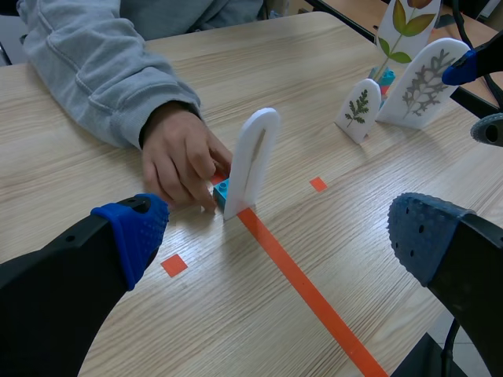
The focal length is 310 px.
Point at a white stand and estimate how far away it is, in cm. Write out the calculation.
Position in the image: (357, 114)
Opposite edges: (345, 101), (375, 117)
Size in the image = √((375 − 345)² + (117 − 101)²) = 34 px
Real size ≈ 5.3 cm
Depth = focal length × real size / size in the image = 310 × 5.3 / 34 = 48.3 cm
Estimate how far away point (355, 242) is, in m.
0.378
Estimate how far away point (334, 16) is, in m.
0.801
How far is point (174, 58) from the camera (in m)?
0.527
